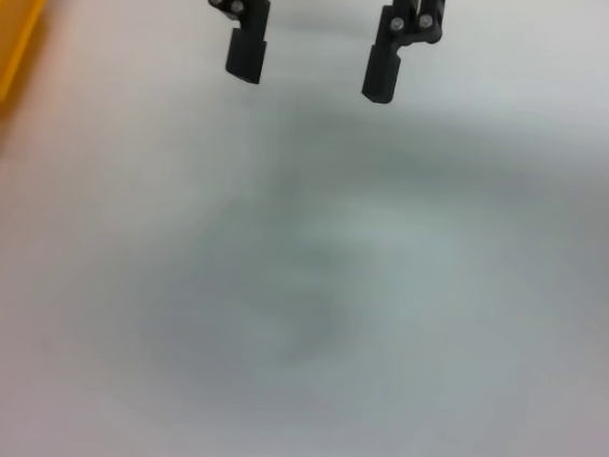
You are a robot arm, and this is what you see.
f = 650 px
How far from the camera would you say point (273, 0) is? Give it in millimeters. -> 418mm
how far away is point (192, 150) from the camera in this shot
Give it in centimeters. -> 35.2cm
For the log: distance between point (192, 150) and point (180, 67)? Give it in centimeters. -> 6.1cm
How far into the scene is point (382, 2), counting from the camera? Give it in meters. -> 0.425m
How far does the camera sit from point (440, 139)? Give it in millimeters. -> 370mm
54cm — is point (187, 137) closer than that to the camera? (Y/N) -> Y
